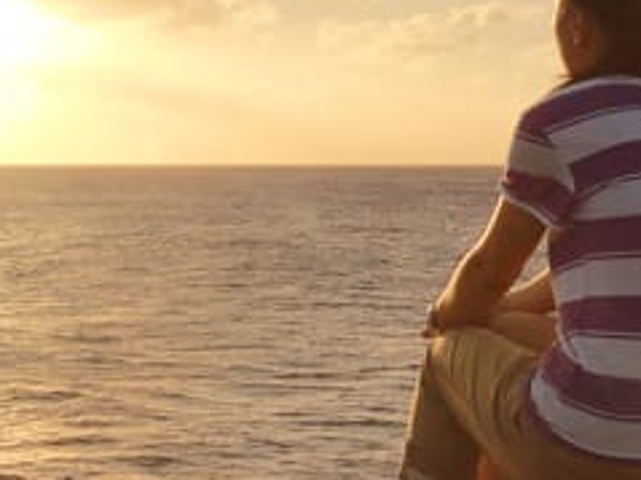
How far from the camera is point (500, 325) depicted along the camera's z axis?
16.0 feet

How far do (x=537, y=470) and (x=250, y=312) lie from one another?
38952mm

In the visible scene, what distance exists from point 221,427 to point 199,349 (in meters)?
10.3

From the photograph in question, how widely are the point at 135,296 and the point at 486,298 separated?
4426cm

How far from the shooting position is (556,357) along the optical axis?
4.27 meters

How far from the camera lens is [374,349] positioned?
34741mm

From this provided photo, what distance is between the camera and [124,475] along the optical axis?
20291 mm

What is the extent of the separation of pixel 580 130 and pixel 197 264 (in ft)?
197

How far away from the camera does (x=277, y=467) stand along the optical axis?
820 inches

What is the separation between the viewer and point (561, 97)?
4095 mm

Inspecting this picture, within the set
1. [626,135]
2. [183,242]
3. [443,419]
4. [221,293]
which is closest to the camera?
[626,135]

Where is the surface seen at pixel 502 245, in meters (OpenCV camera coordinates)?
(0.58, 0.02, 4.36)

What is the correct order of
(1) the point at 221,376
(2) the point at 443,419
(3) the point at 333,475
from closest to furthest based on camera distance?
1. (2) the point at 443,419
2. (3) the point at 333,475
3. (1) the point at 221,376

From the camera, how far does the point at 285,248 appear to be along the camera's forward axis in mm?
76344

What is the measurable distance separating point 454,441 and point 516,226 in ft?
3.17

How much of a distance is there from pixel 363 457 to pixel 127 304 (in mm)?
25202

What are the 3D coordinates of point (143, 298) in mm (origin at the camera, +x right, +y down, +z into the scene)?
(-6081, 2017, 47232)

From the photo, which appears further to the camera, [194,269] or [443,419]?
[194,269]

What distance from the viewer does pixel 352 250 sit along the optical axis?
7525cm

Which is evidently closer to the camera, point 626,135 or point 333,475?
point 626,135

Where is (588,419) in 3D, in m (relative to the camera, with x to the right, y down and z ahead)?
(0.81, 0.54, 4.18)

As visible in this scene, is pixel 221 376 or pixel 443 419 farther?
pixel 221 376

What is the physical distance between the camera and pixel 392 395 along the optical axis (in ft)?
91.2
